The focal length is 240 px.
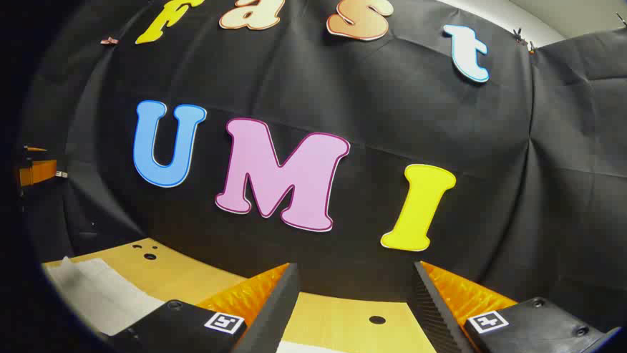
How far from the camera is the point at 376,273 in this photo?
70.6 cm

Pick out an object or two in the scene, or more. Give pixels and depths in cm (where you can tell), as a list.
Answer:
- table [340, 325]: 58.1 cm
- white cloth [100, 293]

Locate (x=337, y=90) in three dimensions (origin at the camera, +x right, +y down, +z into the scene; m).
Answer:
(0.064, -0.290, 0.641)

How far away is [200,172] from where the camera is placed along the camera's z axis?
68.8 cm

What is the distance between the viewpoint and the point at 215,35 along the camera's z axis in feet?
2.037

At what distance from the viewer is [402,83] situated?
0.589 metres

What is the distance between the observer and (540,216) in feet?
1.634

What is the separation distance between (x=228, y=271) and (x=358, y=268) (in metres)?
0.500

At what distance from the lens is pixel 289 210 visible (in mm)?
696

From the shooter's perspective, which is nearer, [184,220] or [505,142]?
[505,142]

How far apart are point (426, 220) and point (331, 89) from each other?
1.773 feet

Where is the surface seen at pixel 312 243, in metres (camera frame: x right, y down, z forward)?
(-0.009, 0.242, 0.712)

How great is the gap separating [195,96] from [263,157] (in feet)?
1.063

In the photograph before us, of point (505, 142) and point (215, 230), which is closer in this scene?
point (505, 142)

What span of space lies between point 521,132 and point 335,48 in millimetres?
729

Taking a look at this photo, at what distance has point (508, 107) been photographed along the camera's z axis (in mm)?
546

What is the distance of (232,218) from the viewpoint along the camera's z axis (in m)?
0.729
